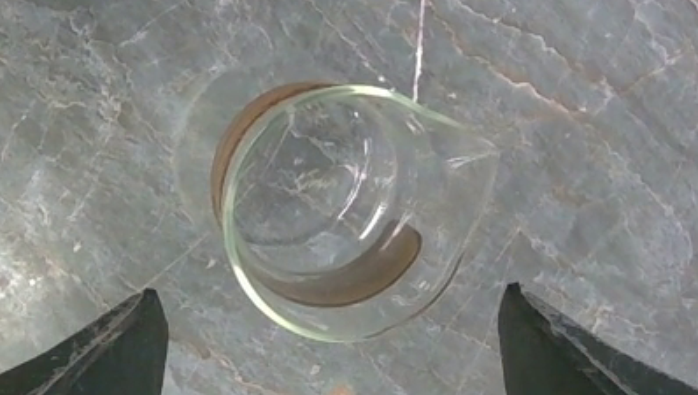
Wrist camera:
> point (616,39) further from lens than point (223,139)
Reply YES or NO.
YES
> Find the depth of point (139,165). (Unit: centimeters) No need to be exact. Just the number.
32
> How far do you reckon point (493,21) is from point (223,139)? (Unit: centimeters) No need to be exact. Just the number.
14
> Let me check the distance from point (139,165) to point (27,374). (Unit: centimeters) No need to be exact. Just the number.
23
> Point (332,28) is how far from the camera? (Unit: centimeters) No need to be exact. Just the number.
33
